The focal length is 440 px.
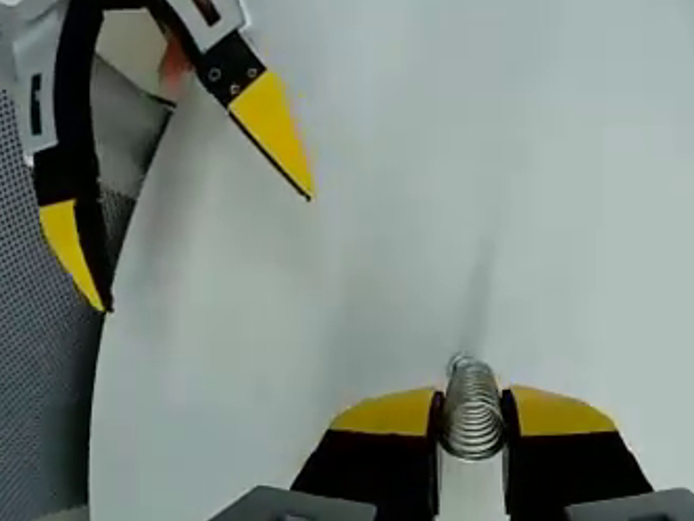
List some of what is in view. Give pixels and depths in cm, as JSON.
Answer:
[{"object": "loose spring", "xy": [474, 407], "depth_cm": 10.7}]

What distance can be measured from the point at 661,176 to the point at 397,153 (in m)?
0.161

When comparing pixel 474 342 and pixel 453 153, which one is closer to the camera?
pixel 474 342

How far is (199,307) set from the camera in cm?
23.7

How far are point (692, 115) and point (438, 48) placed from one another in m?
0.180

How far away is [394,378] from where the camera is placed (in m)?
0.213

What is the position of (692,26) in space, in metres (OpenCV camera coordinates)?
(0.260, -0.179, 0.227)

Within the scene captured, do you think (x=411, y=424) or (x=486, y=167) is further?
(x=486, y=167)

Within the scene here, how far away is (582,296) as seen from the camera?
0.206 meters

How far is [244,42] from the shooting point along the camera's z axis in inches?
5.82

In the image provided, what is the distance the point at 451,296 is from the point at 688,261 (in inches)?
5.62

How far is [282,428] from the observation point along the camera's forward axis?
0.217 metres

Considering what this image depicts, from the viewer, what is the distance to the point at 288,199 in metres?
0.242

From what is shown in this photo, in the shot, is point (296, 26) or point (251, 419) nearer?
point (251, 419)

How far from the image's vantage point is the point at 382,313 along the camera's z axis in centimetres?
22.1

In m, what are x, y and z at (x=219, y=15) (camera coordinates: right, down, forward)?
(-0.053, -0.088, 0.144)

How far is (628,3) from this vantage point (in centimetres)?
23.9

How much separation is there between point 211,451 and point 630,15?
15.62 inches
